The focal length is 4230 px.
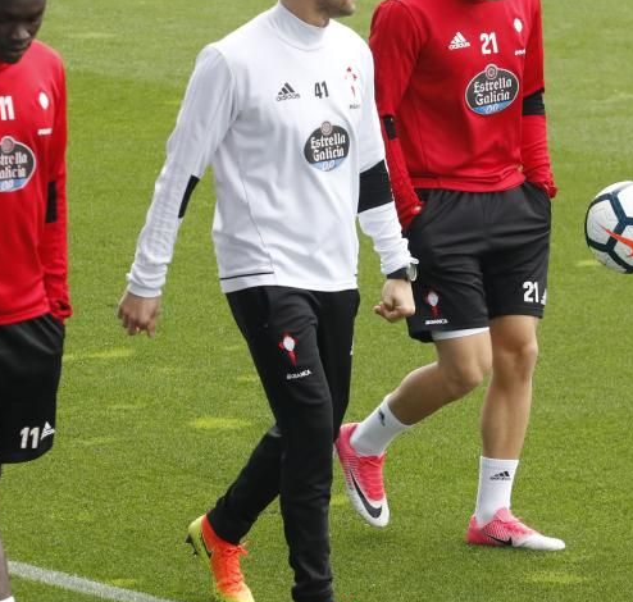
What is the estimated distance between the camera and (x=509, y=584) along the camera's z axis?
14.0m

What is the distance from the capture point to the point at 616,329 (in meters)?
20.4

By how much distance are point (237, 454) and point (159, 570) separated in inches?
101

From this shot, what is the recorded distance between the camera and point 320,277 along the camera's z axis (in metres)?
12.5

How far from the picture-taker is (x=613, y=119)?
1146 inches

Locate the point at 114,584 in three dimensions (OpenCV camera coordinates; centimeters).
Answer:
(-66, 93, 1382)

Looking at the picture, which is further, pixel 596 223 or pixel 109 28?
pixel 109 28

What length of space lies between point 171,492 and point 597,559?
195 cm

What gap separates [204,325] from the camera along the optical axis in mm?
20448

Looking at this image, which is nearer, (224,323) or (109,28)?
(224,323)

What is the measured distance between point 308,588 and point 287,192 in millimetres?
1193

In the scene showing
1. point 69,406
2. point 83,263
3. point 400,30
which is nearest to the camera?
point 400,30

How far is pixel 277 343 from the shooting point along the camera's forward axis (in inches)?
486

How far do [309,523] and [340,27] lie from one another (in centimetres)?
157

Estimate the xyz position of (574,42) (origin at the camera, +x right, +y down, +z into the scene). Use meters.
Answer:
(2.08, -2.08, 34.12)

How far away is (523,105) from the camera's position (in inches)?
586

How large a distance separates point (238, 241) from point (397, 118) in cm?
209

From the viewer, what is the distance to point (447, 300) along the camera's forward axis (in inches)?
566

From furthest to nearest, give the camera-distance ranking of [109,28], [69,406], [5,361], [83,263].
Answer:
[109,28], [83,263], [69,406], [5,361]

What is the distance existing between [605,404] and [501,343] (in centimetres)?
338

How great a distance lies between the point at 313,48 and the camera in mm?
12521

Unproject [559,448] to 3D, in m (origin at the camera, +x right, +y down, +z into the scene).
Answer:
(0.97, 0.59, 16.91)
